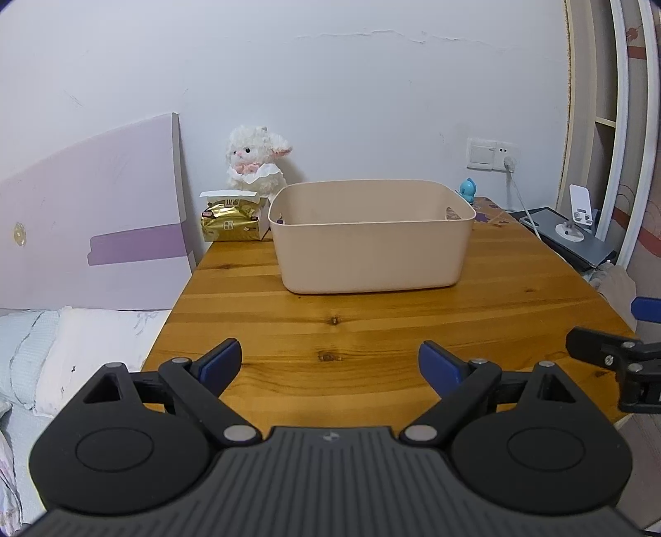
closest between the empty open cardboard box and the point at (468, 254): Can't see any empty open cardboard box
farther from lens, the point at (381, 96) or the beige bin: The point at (381, 96)
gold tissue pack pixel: (229, 219)
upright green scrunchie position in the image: Upright green scrunchie not found
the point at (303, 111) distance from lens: 72.3 cm
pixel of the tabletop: (371, 331)
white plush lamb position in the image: (255, 165)
